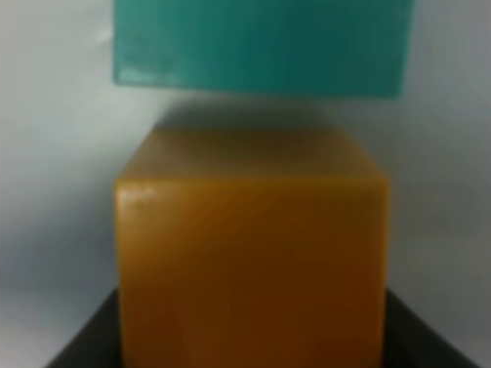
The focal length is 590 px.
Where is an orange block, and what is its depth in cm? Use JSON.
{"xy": [253, 230], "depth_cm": 8.8}
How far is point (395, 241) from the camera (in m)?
0.133
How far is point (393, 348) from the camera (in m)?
0.100
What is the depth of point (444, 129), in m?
0.126
